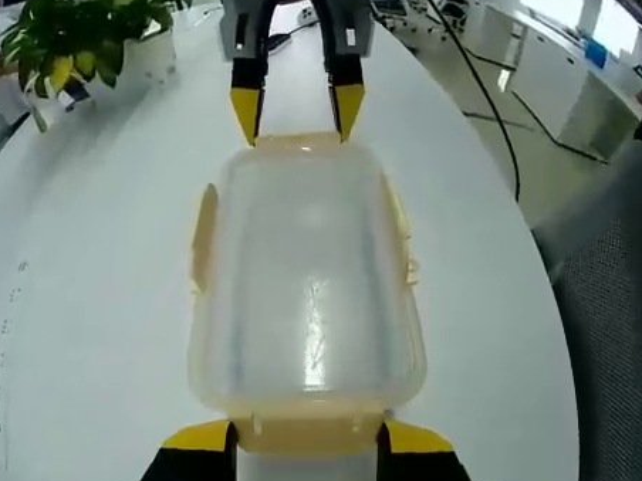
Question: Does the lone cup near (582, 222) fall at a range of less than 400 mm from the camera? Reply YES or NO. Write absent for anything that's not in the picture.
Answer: absent

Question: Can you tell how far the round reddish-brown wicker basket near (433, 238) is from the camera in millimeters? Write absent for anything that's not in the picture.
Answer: absent

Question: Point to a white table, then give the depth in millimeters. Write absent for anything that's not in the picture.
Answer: (87, 302), 222 mm

